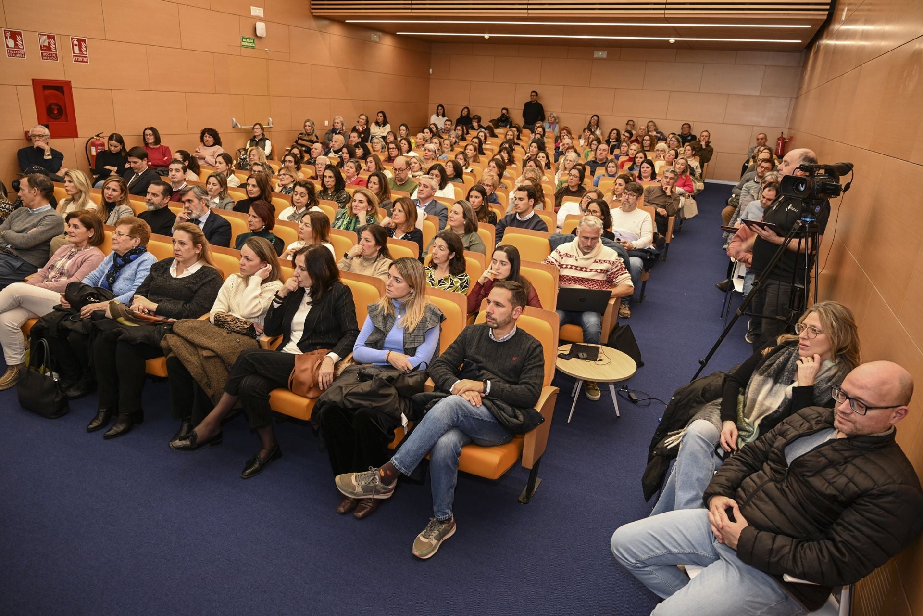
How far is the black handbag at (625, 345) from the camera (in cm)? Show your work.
Edge pixels: (608, 339), (643, 364)
Physical span ≈ 29.5 cm
Span in the image = √((643 - 608)² + (364 - 339)²) = 43 px
Focal length ≈ 560 px
Distance from the camera = focal length · physical span / span in the image = 560 · 29.5 / 43 = 384.2 cm
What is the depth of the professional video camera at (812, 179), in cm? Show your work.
Edge pixels: (780, 186), (850, 182)
Physical span ≈ 37.8 cm
Span in the image = √((850 - 780)² + (186 - 182)²) = 70 px
Distance from the camera = focal length · physical span / span in the image = 560 · 37.8 / 70 = 302.4 cm
